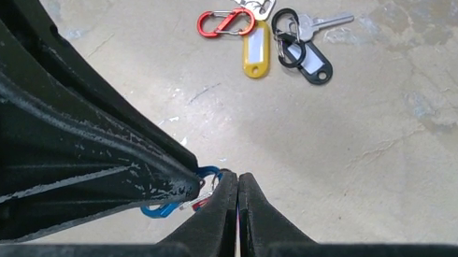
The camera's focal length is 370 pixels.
[request] In the camera view, which way is the bare silver key @ 310,24 from the red S-clip @ 231,15: left or right?
[reply] right
[request] Is the yellow-tagged key @ 256,43 too wide to fit between gripper fingers opened all the way to 0.009 m? Reply YES or NO.
[reply] YES
